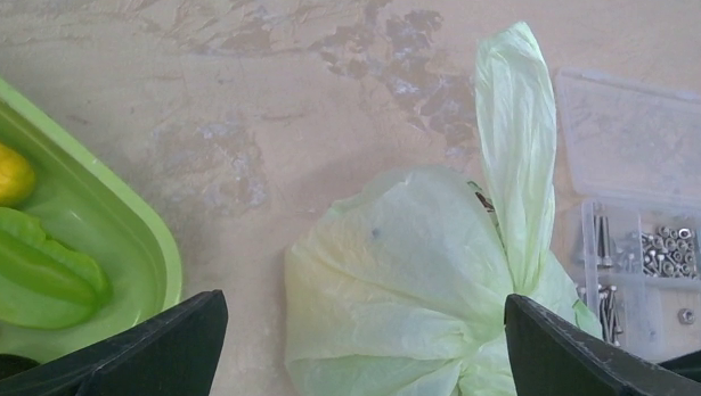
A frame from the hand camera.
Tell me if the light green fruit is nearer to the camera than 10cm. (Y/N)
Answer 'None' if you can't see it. N.
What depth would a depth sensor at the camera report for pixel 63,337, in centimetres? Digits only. 32.6
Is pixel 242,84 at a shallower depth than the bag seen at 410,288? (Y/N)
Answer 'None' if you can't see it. N.
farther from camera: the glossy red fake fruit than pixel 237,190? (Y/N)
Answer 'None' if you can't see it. None
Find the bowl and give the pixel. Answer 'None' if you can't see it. 131,214
